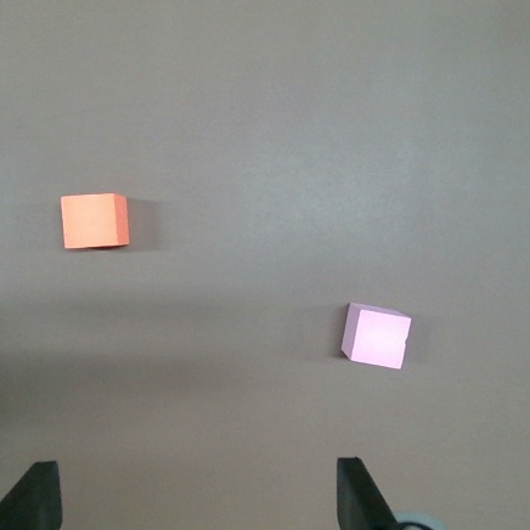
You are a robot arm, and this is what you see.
lateral move to align with the pink block at pixel x=376, y=331: 18.1 centimetres right
gripper tip distance to the orange block at pixel x=95, y=219: 42.4 centimetres
forward reach from the gripper tips to the pink block at pixel x=376, y=331: 37.4 centimetres
